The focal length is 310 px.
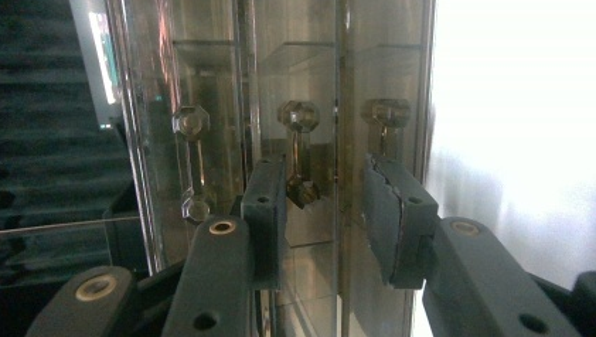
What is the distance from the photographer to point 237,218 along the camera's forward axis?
71 mm

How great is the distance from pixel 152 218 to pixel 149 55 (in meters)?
0.045

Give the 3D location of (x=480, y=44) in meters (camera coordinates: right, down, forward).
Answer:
(0.055, -0.038, 0.093)

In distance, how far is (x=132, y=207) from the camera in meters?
1.332

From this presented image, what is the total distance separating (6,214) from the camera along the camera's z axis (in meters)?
1.560

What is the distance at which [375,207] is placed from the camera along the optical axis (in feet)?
0.289

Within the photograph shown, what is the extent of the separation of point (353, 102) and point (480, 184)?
0.160 feet

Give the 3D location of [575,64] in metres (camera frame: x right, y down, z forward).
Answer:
(0.064, -0.024, 0.070)

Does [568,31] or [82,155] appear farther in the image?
[82,155]

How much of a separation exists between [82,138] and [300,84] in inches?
70.97

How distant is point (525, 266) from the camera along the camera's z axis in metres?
0.086

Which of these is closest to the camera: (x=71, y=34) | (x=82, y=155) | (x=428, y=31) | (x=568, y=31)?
(x=568, y=31)

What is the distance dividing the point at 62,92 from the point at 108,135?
26.7cm

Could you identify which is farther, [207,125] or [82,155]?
[82,155]

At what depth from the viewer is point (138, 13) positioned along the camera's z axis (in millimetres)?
82

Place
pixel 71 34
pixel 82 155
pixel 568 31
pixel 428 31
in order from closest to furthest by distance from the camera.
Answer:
pixel 568 31
pixel 428 31
pixel 71 34
pixel 82 155

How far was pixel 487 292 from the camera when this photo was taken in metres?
0.050

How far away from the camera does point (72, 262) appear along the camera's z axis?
170.9 centimetres

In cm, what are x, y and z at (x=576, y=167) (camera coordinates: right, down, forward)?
(6.5, 0.0, 7.2)

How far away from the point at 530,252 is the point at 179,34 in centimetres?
11.5

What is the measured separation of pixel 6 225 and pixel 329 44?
2.146 metres

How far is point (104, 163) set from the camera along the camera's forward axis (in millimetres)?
1585

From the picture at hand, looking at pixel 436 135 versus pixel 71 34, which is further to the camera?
pixel 71 34
